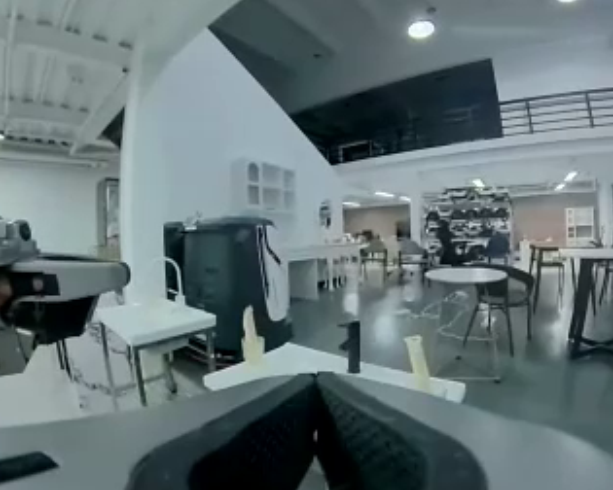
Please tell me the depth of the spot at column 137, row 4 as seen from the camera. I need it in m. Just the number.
1.602

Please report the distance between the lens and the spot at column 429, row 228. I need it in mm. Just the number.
6407

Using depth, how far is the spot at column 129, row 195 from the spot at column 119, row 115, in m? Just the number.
2.075

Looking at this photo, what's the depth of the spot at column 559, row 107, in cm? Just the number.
452.3

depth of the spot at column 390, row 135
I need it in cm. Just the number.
747.7

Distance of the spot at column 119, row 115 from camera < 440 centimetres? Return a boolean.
True

